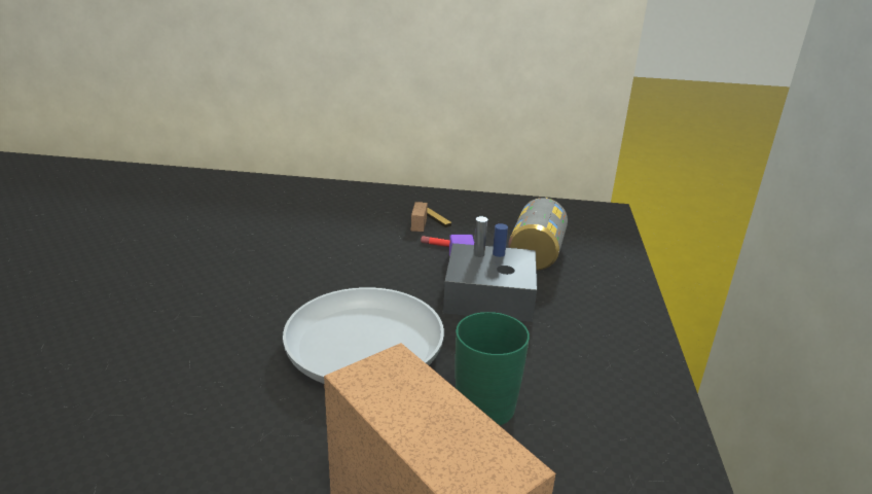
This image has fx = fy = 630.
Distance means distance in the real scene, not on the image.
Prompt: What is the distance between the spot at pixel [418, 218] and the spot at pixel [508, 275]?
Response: 25 centimetres

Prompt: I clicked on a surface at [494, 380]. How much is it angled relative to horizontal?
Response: 88 degrees

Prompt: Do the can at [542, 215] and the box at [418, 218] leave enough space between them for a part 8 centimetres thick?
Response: yes

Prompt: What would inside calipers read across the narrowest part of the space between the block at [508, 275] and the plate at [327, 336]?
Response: 3 centimetres

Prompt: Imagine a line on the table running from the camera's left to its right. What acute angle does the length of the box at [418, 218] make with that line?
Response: 85 degrees

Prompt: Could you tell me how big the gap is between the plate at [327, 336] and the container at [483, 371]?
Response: 4 centimetres

